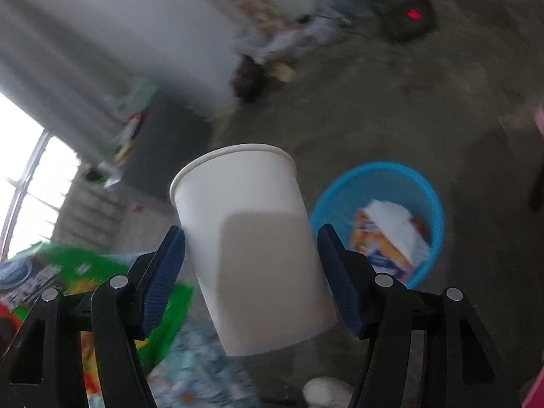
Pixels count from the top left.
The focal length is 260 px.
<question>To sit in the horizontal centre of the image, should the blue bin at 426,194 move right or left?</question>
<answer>Left</answer>
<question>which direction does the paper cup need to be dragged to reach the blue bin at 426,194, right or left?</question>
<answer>Right</answer>
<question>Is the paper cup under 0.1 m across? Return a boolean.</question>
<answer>True</answer>
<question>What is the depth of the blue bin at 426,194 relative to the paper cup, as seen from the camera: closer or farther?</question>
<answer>Farther</answer>
